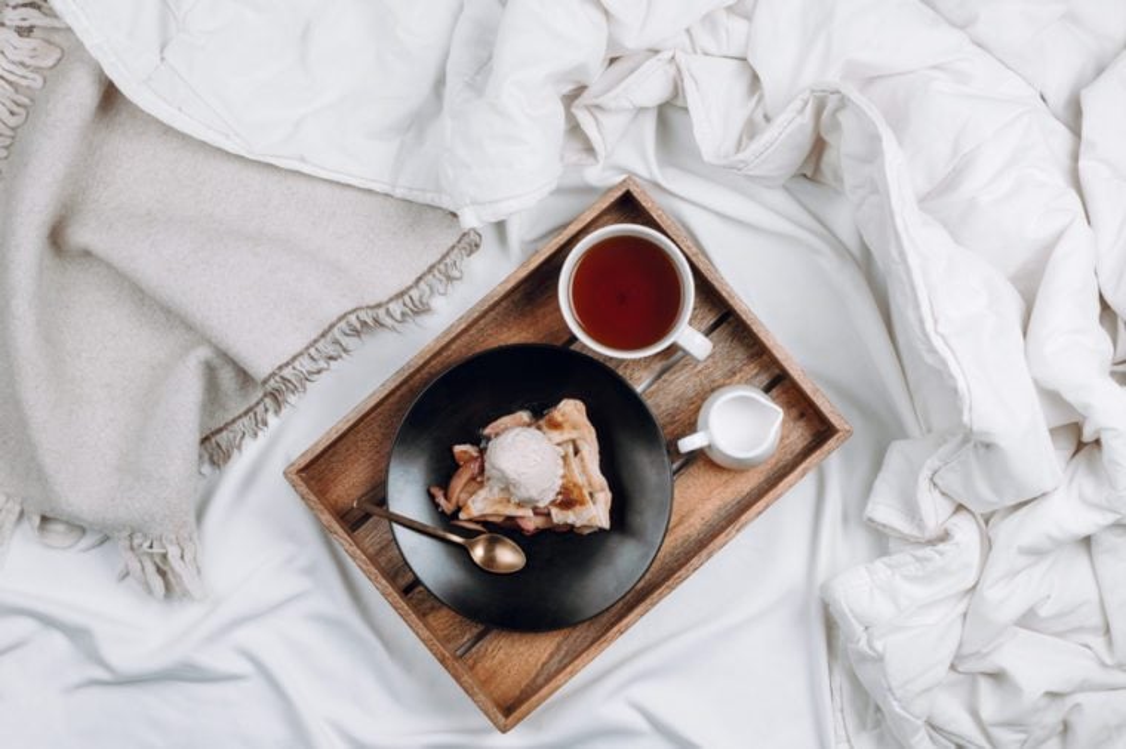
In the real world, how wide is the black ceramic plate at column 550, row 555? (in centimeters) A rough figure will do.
21 centimeters
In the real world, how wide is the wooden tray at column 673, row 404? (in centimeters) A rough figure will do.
35 centimeters
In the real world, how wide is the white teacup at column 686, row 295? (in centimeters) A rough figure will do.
10 centimeters
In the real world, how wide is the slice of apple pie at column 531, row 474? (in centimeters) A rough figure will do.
9 centimeters
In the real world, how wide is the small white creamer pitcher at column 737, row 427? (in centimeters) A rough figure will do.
6 centimeters
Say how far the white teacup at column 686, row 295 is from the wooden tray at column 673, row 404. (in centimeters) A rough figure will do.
10 centimeters
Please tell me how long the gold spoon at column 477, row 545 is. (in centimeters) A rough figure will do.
13 centimeters
